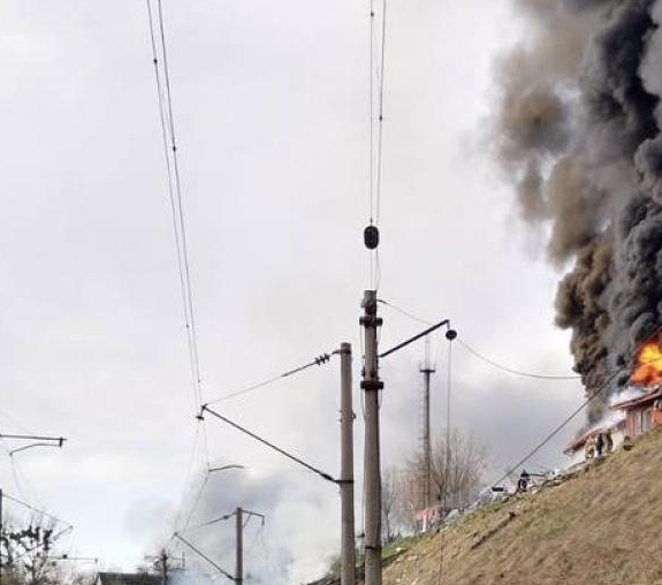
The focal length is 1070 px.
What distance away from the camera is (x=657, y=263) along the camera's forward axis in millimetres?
44655

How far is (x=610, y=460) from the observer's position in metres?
34.8

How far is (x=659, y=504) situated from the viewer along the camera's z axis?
23.9 meters

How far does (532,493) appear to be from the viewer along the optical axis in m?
44.7

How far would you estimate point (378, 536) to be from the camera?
88.8ft

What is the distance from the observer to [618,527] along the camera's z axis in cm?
2457

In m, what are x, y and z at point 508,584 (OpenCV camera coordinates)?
(4.53, 7.50, 26.93)

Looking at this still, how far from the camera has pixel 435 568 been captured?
42.5 m

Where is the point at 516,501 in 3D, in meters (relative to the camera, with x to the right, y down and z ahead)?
(8.12, 9.19, 46.18)

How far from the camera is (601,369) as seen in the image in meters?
48.0

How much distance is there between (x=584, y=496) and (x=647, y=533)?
31.3ft

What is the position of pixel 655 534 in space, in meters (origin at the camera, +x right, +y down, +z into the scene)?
(6.82, 5.12, 21.78)

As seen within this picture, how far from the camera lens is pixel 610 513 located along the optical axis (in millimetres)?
26894
